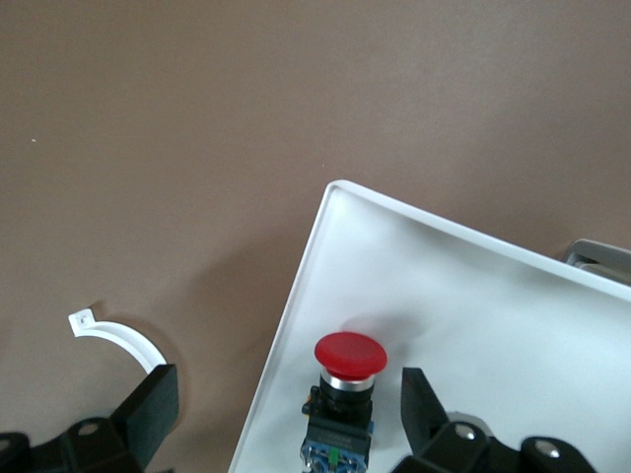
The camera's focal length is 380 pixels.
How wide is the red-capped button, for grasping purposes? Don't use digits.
four centimetres

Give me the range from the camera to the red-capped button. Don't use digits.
nineteen centimetres

